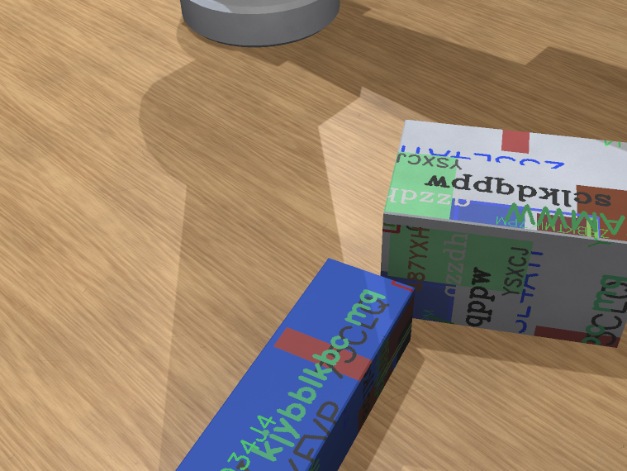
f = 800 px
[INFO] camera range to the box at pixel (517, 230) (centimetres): 37.0
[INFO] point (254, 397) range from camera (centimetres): 34.2
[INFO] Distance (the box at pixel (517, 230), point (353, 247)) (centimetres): 12.1
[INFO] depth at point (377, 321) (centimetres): 37.2
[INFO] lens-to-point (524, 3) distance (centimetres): 68.4
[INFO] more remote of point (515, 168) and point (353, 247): point (353, 247)
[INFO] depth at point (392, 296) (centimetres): 38.4
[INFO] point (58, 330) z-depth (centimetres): 42.7
